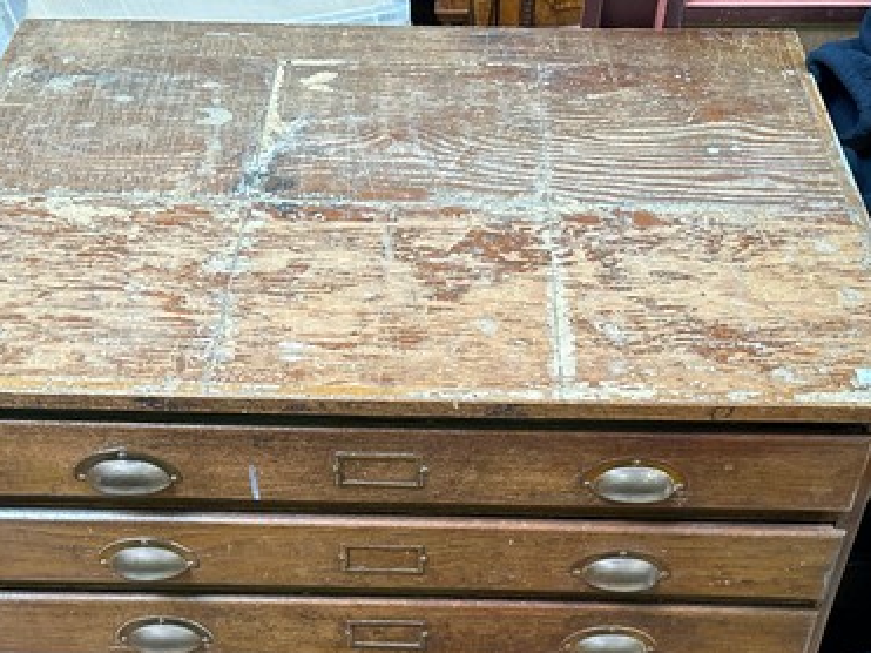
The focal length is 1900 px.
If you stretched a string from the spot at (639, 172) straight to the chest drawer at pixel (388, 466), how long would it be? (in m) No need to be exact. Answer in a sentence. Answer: The distance of the spot at (639, 172) from the chest drawer at pixel (388, 466) is about 0.4 m.
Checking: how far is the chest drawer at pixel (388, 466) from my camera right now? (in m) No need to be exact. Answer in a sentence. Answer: The camera is separated from the chest drawer at pixel (388, 466) by 1.7 m.
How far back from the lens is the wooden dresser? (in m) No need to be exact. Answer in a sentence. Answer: The range from the camera to the wooden dresser is 1.7 m.
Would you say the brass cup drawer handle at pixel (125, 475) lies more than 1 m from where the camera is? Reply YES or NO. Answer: YES
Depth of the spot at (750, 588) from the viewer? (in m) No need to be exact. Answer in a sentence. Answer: From the viewpoint of this photo, the spot at (750, 588) is 1.8 m away.
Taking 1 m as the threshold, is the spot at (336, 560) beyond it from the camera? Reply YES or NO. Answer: YES
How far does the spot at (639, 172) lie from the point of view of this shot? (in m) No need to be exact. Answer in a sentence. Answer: The spot at (639, 172) has a depth from the camera of 1.9 m.
